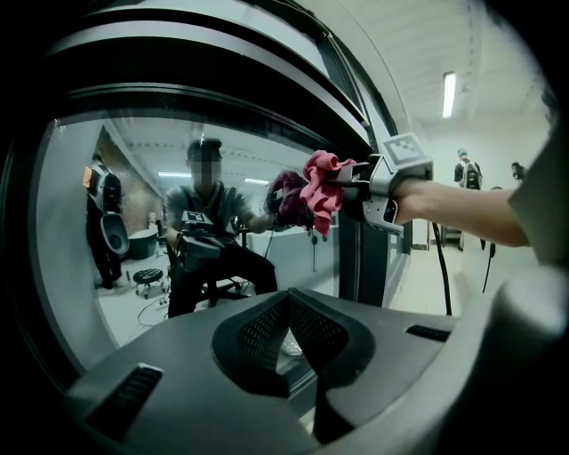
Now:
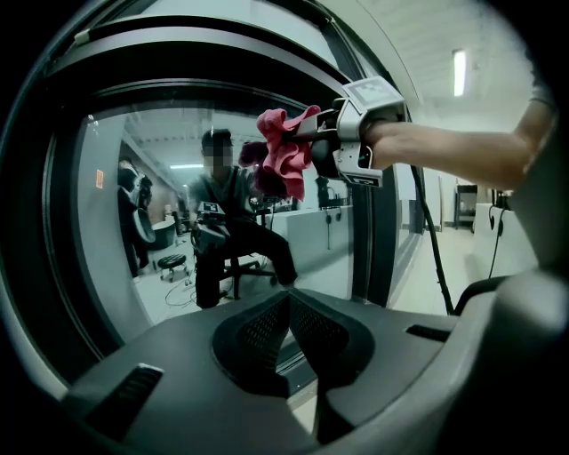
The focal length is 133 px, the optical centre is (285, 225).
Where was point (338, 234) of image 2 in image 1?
[323, 255]
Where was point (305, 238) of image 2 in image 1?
[289, 260]
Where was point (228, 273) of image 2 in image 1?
[205, 295]
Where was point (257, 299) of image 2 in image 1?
on the gripper
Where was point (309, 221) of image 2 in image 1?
[294, 242]
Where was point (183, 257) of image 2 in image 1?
[160, 272]
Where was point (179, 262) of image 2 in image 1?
[155, 278]
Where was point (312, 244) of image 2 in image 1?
[296, 266]
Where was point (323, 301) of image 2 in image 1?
on the gripper
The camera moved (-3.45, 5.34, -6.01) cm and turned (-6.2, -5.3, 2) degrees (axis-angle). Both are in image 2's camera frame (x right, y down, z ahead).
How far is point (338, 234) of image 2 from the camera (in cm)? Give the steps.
Match in image 1: (323, 255)
Lens distortion: small
Corrected for the turn = (323, 255) rotated by (6.2, 5.3, -2) degrees = (337, 239)
Disparity in y = 239 - 234 = 5 px, too small to triangulate
Depth ≈ 148.4 cm
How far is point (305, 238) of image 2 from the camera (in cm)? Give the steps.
Match in image 1: (289, 260)
Lens distortion: small
Corrected for the turn = (289, 260) rotated by (6.2, 5.3, -2) degrees = (302, 245)
Disparity in y = 245 - 238 = 7 px, too small to triangulate
Depth ≈ 122.5 cm
